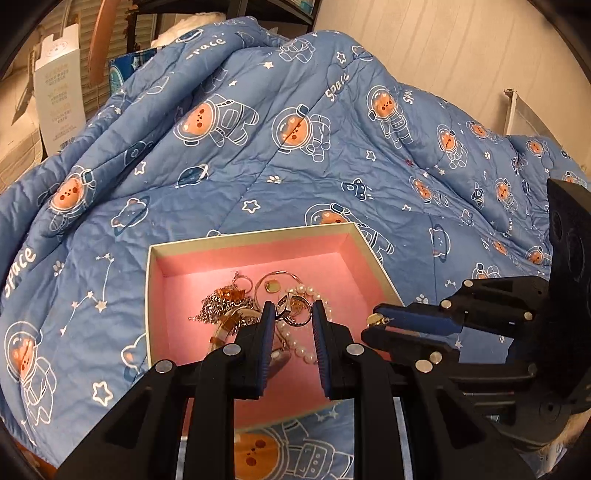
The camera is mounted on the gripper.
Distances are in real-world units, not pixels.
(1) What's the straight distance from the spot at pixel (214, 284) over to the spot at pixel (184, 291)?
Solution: 31 mm.
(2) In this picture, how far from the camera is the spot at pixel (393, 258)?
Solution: 277 mm.
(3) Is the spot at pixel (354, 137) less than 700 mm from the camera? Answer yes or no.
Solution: Yes.
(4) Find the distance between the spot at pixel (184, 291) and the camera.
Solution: 193 mm.
